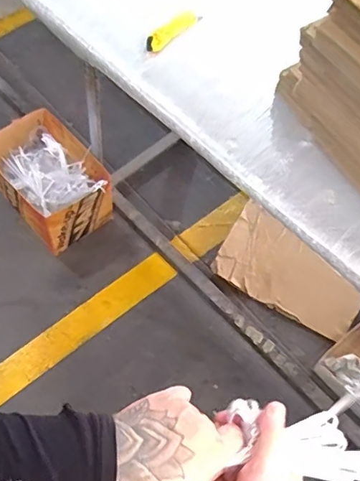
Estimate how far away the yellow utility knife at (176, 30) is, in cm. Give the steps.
Edge pixels: (146, 50), (194, 12)
Physical size parallel to the image plane: about 12.6 cm
Size in pixels = sqrt((194 - 146)^2 + (50 - 12)^2) = 61 px
Focal length: about 490 px
Distance = focal length * physical size / size in pixels = 490 * 12.6 / 61 = 101.2 cm
